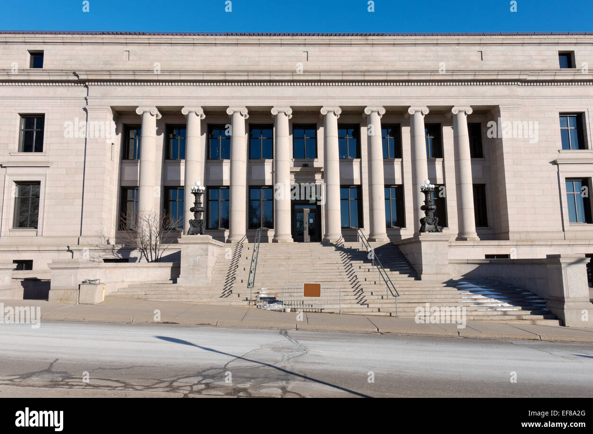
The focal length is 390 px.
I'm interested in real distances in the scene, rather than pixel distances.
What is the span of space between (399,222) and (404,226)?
645 mm

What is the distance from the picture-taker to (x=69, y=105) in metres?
26.8

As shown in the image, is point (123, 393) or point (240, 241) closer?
point (123, 393)

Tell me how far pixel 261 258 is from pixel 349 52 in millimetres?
16844

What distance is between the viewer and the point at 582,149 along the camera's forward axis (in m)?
26.9

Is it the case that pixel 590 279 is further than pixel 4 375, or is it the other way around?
pixel 590 279

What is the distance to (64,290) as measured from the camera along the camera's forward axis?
16.1 meters

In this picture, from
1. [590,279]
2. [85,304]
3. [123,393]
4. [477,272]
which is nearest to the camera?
[123,393]

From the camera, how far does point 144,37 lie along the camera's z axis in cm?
2791

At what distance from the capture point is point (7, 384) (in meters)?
5.76

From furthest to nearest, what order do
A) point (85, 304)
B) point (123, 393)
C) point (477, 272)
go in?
point (477, 272)
point (85, 304)
point (123, 393)

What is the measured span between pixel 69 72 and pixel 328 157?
1863 centimetres

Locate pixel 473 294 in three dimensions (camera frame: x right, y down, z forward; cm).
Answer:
(742, 326, 1623)

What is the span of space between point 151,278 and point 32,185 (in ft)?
43.9

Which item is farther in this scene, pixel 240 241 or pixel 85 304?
pixel 240 241

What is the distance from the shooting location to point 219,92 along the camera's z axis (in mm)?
27221

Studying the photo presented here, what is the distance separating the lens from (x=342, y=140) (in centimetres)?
2990

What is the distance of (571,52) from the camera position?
1120 inches

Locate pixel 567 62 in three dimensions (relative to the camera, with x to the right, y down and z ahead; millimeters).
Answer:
(20148, -11462, 28731)

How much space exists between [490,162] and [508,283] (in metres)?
13.8

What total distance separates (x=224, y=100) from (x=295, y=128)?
579 centimetres

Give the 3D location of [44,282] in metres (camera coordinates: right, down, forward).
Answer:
(-12.43, 3.23, 19.36)

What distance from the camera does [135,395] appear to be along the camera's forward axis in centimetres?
535
